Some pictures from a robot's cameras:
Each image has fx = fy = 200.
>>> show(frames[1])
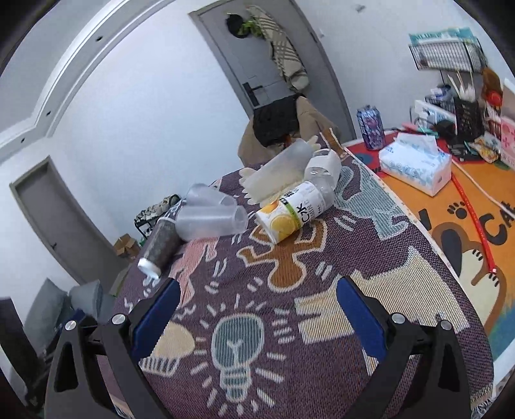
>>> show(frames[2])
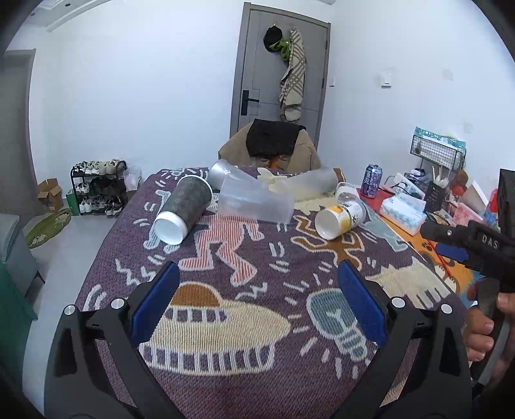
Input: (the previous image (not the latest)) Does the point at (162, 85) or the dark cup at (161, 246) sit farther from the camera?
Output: point at (162, 85)
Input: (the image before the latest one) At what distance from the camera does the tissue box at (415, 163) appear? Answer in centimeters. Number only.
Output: 25.4
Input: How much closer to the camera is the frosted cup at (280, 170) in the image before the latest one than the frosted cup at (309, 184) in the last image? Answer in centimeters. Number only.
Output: 8.1
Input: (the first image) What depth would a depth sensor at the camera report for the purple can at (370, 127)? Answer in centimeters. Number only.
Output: 40.5
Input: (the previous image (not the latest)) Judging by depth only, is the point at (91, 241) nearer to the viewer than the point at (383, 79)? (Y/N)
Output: N
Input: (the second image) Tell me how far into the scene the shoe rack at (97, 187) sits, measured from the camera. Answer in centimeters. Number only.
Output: 146.6
